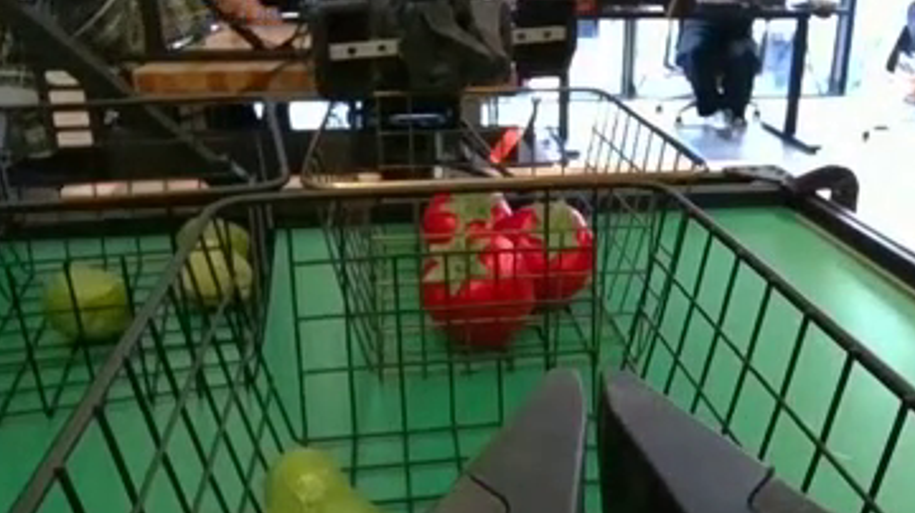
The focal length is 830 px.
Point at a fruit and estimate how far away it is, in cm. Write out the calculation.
Position in the image: (87, 295)
Edges: (44, 303), (128, 303)
Apparent span = 128 - 44 = 84 px
Real span ≈ 5.3 cm
Distance = focal length * real span / apparent span = 830 * 5.3 / 84 = 52.4 cm
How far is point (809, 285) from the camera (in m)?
0.627
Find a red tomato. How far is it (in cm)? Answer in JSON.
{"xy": [471, 214], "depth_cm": 53.0}
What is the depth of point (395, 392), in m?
0.468
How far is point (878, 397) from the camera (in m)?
0.470
